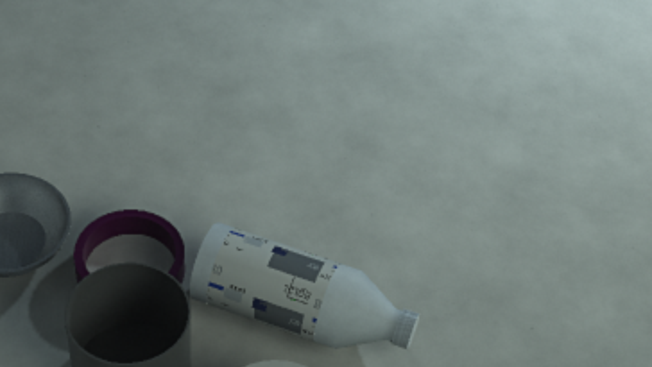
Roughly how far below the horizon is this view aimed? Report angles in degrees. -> 49
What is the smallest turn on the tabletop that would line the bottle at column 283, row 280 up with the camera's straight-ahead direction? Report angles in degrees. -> 75
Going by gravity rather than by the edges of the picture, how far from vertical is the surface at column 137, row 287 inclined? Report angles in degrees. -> 0
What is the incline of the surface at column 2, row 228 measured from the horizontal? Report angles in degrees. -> 0
